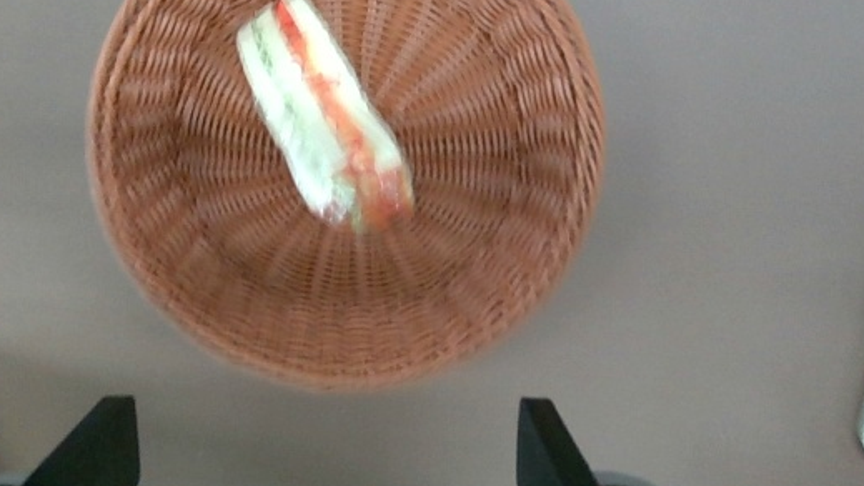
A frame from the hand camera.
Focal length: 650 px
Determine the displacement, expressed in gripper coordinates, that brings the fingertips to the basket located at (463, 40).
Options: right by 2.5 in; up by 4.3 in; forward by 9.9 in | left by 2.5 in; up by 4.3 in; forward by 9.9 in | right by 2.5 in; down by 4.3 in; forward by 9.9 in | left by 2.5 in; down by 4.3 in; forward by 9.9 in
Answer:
right by 2.5 in; up by 4.3 in; forward by 9.9 in
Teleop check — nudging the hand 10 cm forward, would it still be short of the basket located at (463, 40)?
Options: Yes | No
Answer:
Yes
